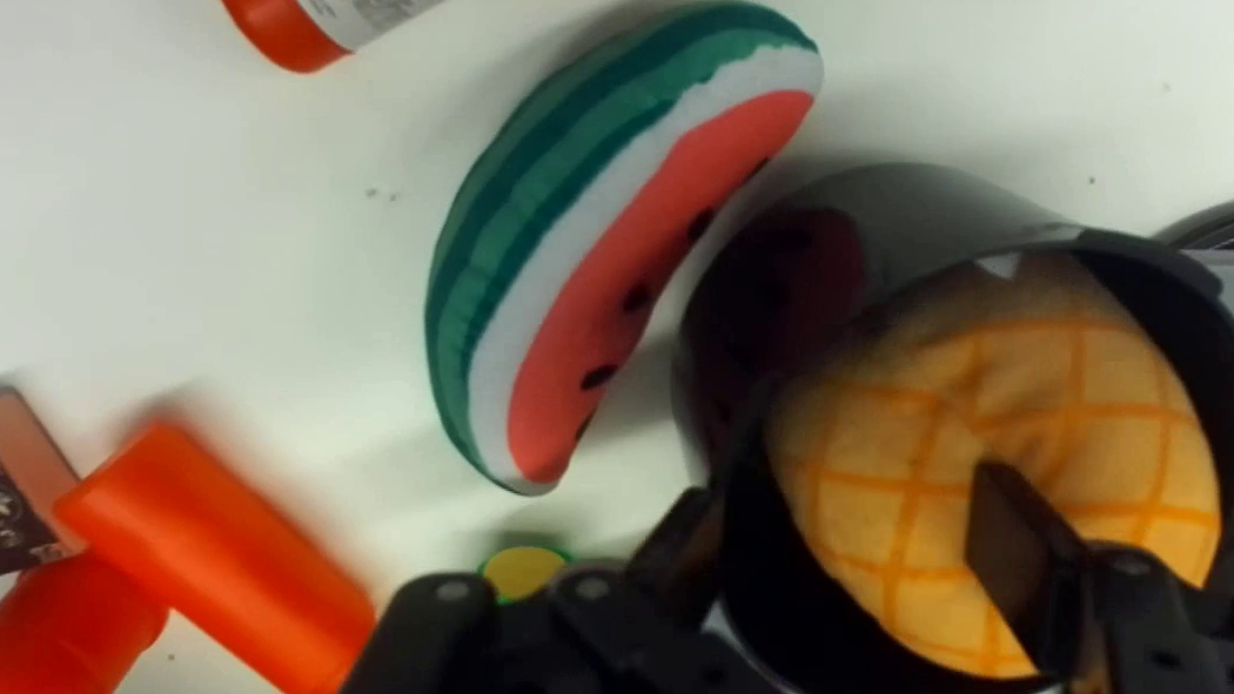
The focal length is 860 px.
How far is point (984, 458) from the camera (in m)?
0.16
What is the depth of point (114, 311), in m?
0.24
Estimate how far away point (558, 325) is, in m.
0.19
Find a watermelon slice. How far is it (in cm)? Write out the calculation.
Pixel: (650, 128)
Edge pixels: (488, 146), (671, 271)
Size in pixels = sqrt((671 - 488)^2 + (271 - 146)^2) = 222 px
True size ≈ 4.8 cm
Distance from the camera = focal length * true size / size in pixels = 860 * 4.8 / 222 = 18.6 cm
